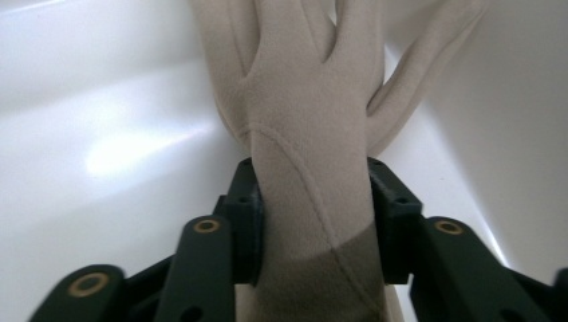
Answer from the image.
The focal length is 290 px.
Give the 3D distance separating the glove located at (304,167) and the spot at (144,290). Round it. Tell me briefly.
I get 5cm.

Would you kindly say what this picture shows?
The picture shows a beige glove between the black jaws of a gripper, over a glossy white surface.

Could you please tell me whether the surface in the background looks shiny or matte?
Shiny

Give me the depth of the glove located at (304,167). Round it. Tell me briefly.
8cm or so.

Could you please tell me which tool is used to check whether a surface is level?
A spirit level

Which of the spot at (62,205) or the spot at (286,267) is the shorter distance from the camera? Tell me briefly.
I'd say the spot at (286,267).

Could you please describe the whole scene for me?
A beige glove with a visible seam lies with its fingers pointing away from the camera, between two black gripper jaws. Behind it is a smooth, shiny white surface with a bright reflection on the left and a greyer area on the right.

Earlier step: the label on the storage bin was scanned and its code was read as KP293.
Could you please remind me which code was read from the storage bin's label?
KP293

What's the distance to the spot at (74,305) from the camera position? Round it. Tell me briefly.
I'd say 5cm.

